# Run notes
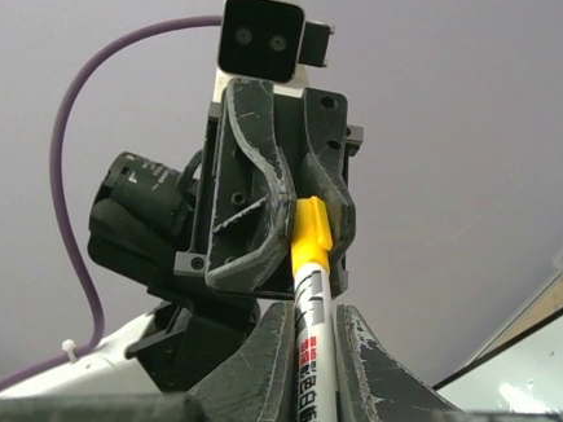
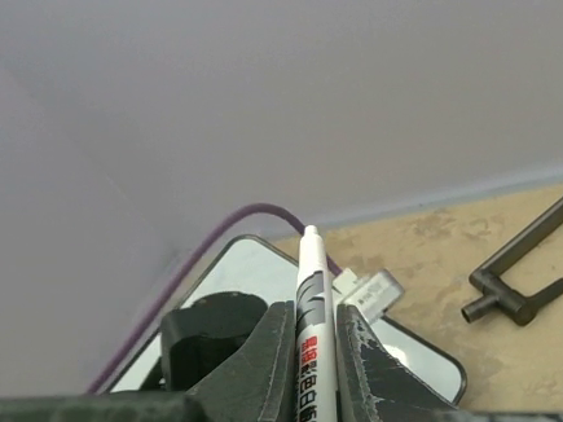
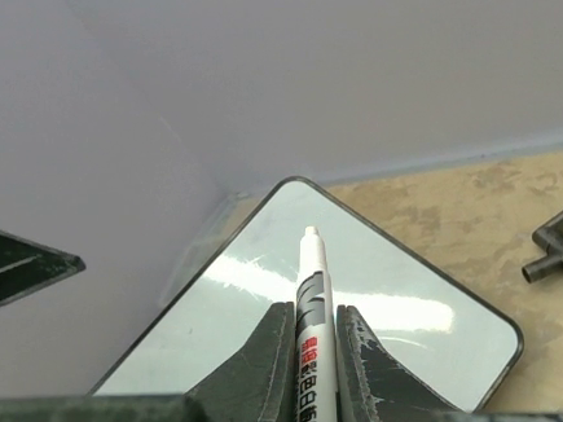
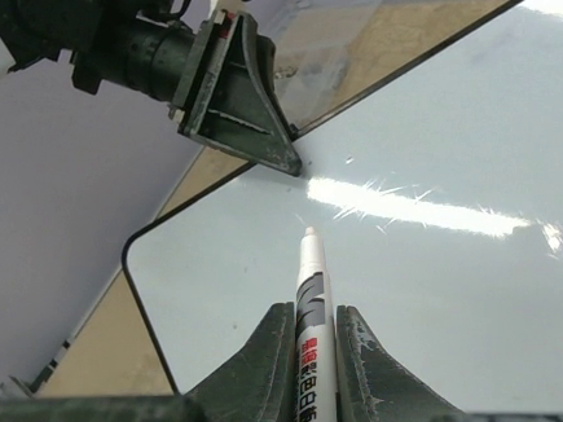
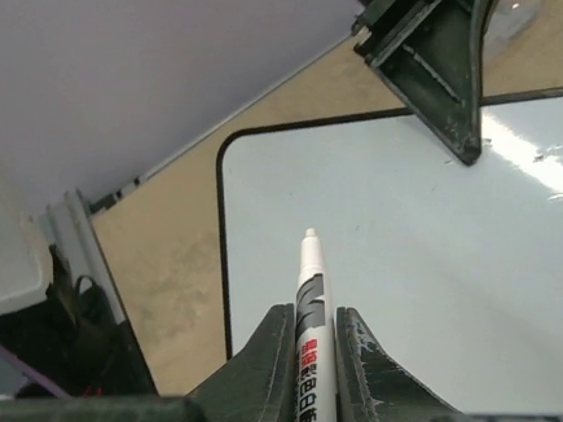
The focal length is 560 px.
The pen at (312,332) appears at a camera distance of 0.115 m.
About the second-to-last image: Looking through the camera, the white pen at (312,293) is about 0.146 m away.
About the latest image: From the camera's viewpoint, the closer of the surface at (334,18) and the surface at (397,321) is the surface at (397,321).
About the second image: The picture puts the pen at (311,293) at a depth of 0.150 m.
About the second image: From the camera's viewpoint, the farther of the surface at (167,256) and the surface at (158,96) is the surface at (167,256).
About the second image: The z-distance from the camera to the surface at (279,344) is 0.107 m.
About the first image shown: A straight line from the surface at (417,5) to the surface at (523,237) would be 0.359 m long.
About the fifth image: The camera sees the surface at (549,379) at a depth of 0.289 m.
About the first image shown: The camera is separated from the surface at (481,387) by 0.438 m.
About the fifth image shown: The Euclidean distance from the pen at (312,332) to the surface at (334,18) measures 0.772 m.
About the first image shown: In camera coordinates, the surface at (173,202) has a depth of 0.330 m.
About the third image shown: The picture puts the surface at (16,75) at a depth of 0.856 m.
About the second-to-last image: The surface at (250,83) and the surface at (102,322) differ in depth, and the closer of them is the surface at (250,83).
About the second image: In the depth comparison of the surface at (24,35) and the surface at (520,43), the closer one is the surface at (520,43).
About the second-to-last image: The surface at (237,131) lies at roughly 0.412 m from the camera.
